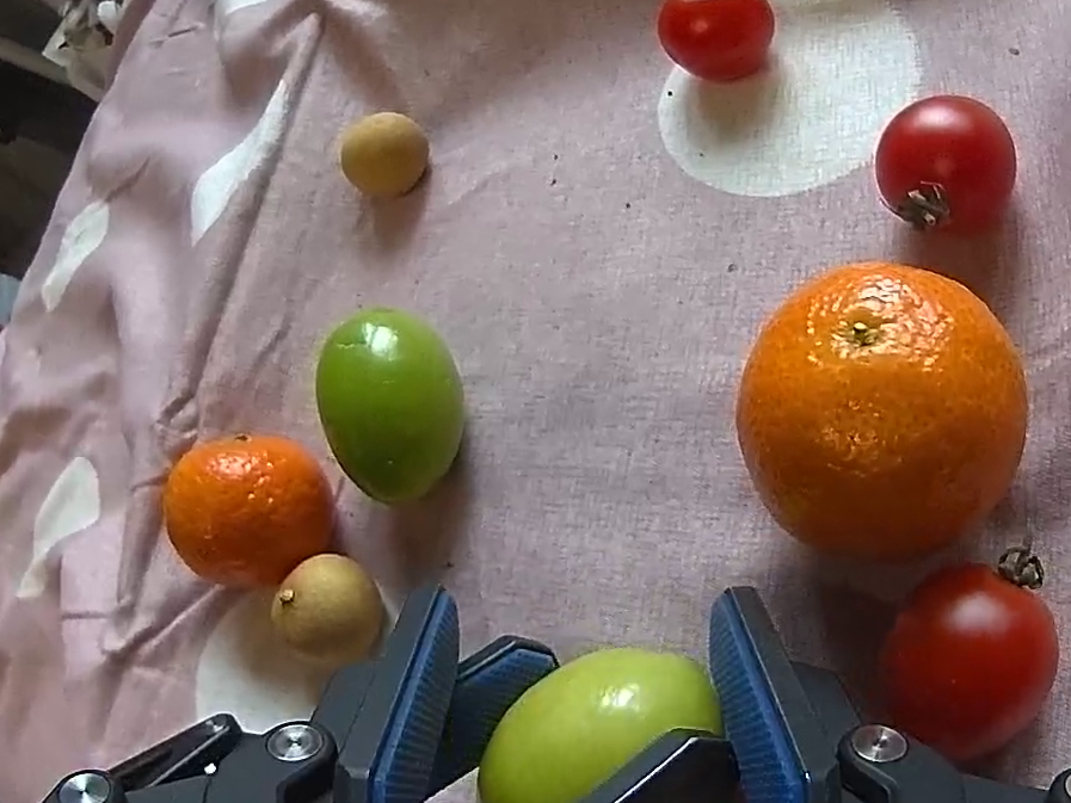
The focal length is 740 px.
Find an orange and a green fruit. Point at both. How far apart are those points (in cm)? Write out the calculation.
Orange: pixel (881, 387), depth ≈ 9.1 cm
Green fruit: pixel (391, 408), depth ≈ 15.2 cm
Difference across the image ≈ 8.0 cm
Depth difference = 15.2 − 9.1 = 6.1 cm
Distance = √(difference across the image² + depth difference²) = √(8.0² + 6.1²) = 10.1 cm
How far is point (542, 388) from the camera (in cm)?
16.8
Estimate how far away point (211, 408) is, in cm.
19.4
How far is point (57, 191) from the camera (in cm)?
157.0
